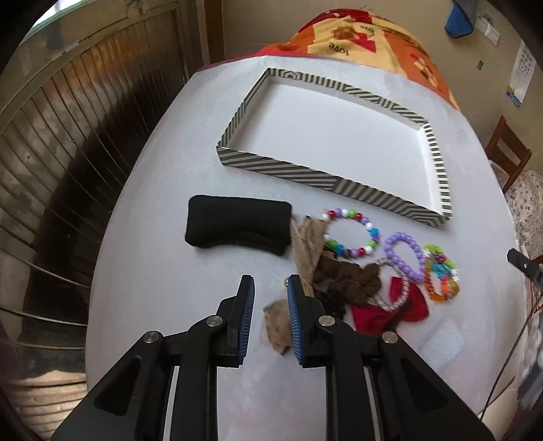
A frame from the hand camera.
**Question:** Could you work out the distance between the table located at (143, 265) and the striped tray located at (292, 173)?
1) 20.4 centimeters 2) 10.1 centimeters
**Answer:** 1)

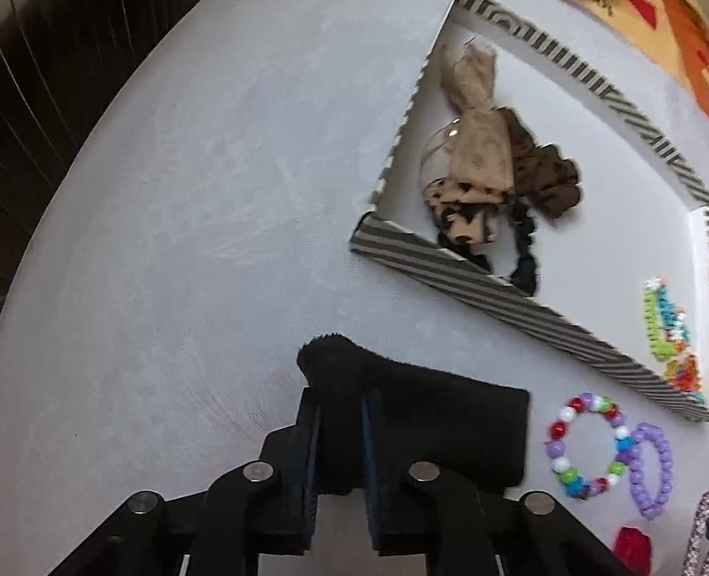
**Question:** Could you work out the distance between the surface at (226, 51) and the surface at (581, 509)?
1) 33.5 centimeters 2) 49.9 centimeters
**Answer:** 1)

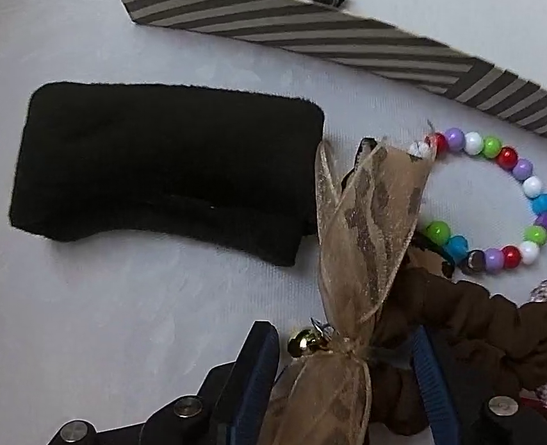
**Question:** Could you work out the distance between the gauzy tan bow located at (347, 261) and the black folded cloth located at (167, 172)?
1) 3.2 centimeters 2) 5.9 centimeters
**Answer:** 2)

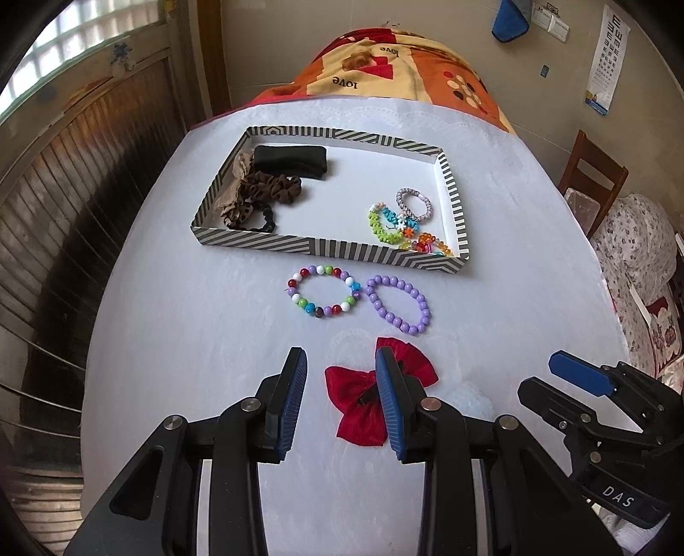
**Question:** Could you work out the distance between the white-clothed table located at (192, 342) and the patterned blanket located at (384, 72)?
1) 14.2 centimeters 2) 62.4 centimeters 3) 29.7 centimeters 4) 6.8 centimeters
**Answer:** 2)

